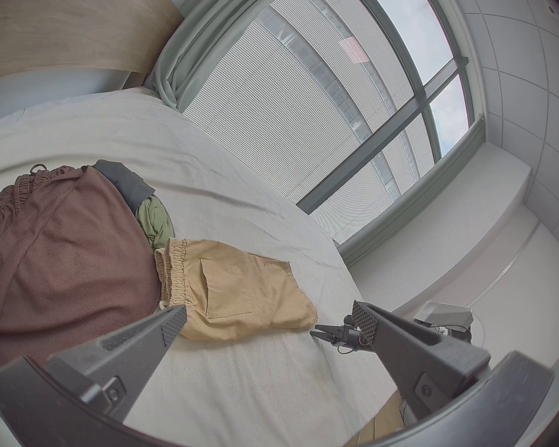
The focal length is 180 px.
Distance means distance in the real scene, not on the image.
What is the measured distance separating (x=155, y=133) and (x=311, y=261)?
92.2 cm

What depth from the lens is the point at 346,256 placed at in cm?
212.0

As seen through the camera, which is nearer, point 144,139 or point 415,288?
point 144,139

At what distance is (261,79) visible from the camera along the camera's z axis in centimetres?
96.8

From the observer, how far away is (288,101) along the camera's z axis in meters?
1.12

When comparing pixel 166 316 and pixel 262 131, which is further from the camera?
pixel 262 131

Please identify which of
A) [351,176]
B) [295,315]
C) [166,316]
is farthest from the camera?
[351,176]

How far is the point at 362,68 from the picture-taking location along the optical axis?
103.5 centimetres

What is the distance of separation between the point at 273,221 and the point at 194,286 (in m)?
0.62

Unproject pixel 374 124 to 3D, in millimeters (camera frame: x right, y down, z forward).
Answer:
(881, -889, 1388)

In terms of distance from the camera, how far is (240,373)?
0.27 metres

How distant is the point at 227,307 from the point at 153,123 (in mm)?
755

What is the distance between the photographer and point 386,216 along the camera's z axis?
1832mm

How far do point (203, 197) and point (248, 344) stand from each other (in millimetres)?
445

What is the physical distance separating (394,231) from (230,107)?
2213 mm

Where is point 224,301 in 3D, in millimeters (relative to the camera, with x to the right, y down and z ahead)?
(-108, 156, 327)

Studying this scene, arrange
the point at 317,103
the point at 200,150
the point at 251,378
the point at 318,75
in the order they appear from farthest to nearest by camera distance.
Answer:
the point at 317,103, the point at 318,75, the point at 200,150, the point at 251,378

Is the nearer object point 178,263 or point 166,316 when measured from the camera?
point 166,316

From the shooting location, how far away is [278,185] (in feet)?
5.17

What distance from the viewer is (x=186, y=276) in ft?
0.90

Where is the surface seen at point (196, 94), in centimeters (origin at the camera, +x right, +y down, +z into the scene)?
(-51.2, -81.2, 88.9)

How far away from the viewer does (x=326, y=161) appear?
1537mm

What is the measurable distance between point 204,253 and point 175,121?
83.9 cm
